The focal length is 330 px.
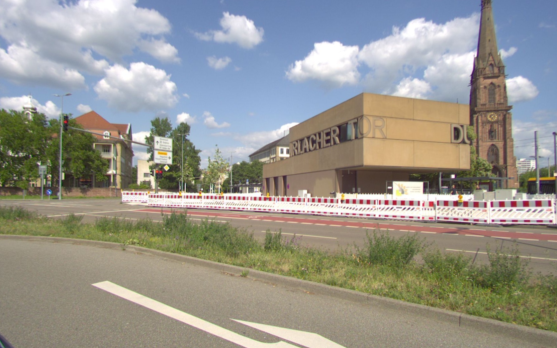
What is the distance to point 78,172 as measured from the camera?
73.5 m

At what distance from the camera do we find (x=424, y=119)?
23587 mm

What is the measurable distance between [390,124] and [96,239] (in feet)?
63.4

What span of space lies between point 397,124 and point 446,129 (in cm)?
418

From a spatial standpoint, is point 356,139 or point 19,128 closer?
point 356,139

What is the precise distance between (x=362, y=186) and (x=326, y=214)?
765 centimetres

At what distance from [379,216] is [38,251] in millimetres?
16271

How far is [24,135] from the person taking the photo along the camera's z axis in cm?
7721

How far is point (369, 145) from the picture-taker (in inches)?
862

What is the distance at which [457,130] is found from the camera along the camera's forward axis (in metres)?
25.1

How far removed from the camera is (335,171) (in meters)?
25.0

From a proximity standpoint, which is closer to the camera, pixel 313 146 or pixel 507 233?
pixel 507 233

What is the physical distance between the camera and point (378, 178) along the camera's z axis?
86.0 feet

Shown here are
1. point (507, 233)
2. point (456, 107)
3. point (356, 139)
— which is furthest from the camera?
point (456, 107)

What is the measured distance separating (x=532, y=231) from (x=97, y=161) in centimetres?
8460

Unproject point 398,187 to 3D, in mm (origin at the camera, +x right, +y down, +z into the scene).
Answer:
(8365, 896, 23493)

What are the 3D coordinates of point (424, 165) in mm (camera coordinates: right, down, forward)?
(10135, -575, 23432)

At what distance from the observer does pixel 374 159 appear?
2197 cm

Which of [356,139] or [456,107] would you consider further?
[456,107]

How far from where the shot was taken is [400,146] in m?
22.8

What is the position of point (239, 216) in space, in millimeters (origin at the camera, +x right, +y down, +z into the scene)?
(-2186, 2292, 18359)

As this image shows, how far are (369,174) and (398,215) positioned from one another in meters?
6.48

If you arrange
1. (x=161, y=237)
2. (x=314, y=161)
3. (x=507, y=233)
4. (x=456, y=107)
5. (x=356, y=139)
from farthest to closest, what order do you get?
(x=314, y=161) → (x=456, y=107) → (x=356, y=139) → (x=507, y=233) → (x=161, y=237)
